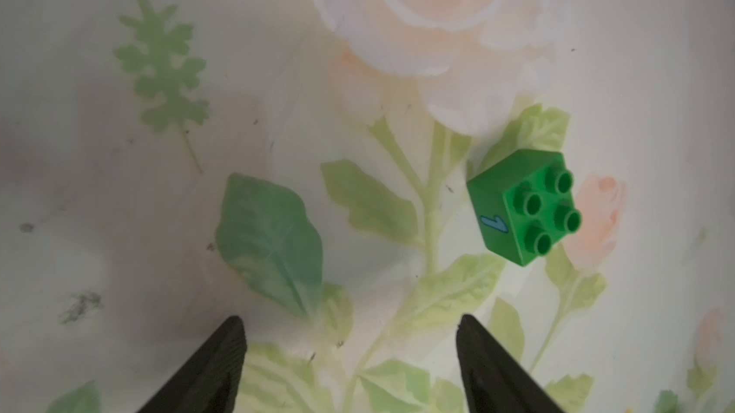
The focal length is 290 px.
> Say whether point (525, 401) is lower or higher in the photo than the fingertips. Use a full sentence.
Point (525, 401) is lower in the photo.
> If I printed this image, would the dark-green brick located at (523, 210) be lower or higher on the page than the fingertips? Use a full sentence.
In the image, the dark-green brick located at (523, 210) appears higher than the fingertips.
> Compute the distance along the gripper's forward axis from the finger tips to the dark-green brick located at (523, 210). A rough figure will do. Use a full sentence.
The forward offset of the dark-green brick located at (523, 210) from the gripper's fingertips along the approach axis is 1 inch.
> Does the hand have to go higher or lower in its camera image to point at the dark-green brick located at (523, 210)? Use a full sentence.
For the fingers to point right at the dark-green brick located at (523, 210), the wrist-cam view says move up.
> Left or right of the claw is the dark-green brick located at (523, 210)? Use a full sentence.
Compared with the jaws, the dark-green brick located at (523, 210) is off to the right.
